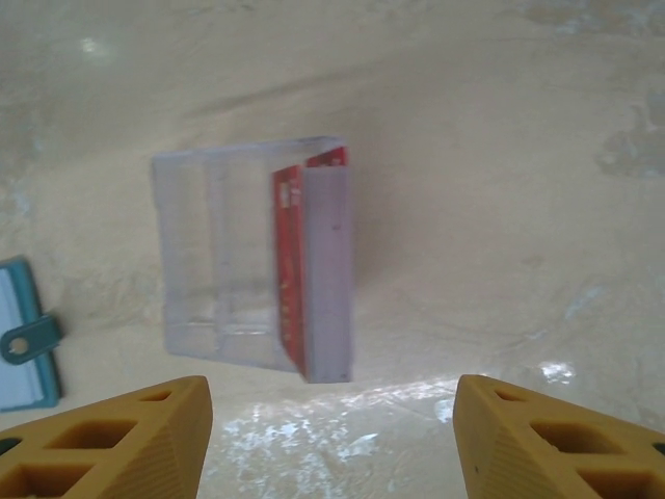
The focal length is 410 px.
The depth of the surface at [309, 426] is 25 centimeters.
The distance separating the surface at [460, 286] and the surface at [104, 104] is roughly 24 centimeters.
Between the surface at [55, 179] and the surface at [348, 376], the lens is nearest to the surface at [348, 376].
A straight line from the surface at [304, 230] to the surface at [55, 179] would be 21 centimeters long.
Of the surface at [104, 104] and the surface at [572, 456], the shallower in depth is the surface at [572, 456].
From where the picture was taken, the surface at [460, 286] is about 22 centimeters away.
In the real scene, the surface at [309, 426] and the surface at [572, 456] are separated by 21 centimeters, point to point.
